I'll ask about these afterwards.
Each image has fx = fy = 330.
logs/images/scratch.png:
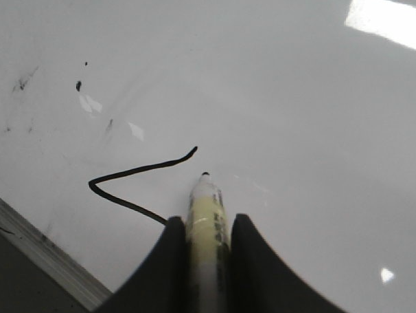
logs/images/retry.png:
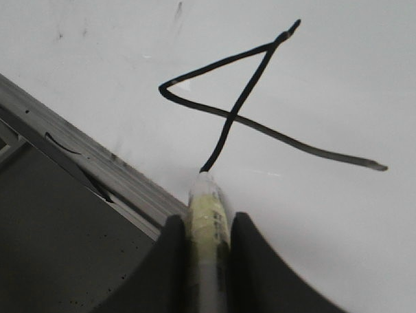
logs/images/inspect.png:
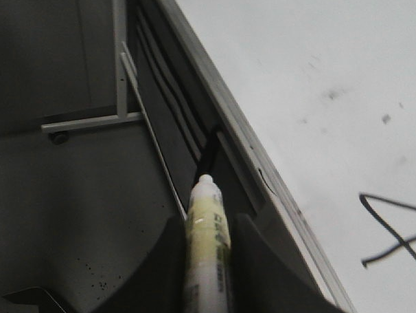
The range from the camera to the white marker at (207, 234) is 4 in.
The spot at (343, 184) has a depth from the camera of 12 in.
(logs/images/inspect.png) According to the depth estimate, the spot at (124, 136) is 54 in from the camera.
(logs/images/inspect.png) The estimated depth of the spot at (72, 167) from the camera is 49 in.
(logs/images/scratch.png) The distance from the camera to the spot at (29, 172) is 10 in.
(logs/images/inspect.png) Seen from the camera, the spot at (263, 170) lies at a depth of 13 in.
